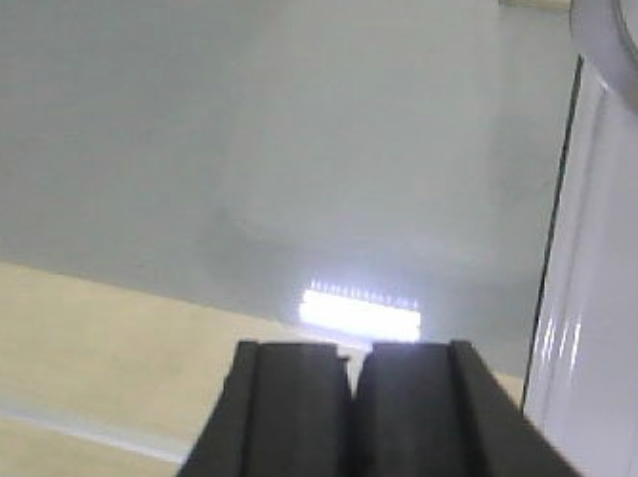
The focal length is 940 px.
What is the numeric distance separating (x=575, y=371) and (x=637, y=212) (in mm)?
126

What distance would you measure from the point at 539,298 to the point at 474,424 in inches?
21.07

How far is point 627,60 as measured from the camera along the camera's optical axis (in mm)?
454

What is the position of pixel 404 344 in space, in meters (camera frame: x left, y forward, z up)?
(-0.010, 0.112, -0.013)

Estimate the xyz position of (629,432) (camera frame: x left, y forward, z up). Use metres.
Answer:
(-0.204, 0.627, -0.127)

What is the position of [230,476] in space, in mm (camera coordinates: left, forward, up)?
(8, 91, -22)

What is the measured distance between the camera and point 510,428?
0.317ft

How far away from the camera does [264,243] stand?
0.675m

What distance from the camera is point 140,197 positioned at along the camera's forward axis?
0.694m

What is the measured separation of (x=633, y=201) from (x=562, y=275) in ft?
0.230

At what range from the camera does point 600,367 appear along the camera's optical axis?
0.605 metres

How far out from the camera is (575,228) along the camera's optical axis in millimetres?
559

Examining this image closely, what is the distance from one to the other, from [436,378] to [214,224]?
0.585 metres

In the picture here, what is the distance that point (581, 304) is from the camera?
0.584 meters

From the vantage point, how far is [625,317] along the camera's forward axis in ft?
1.900

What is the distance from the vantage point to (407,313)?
0.660m
